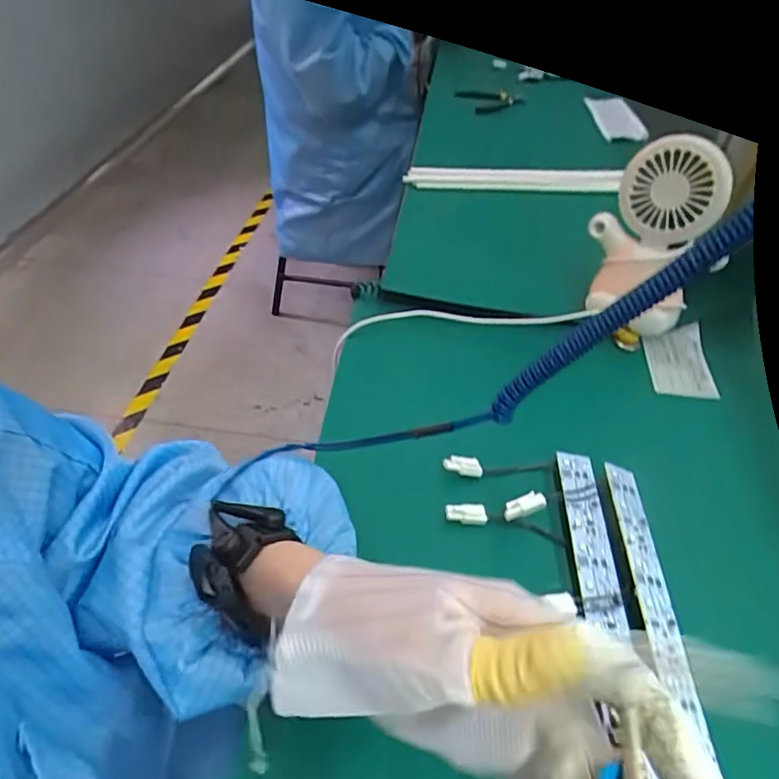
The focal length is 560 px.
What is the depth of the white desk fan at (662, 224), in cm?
47.6
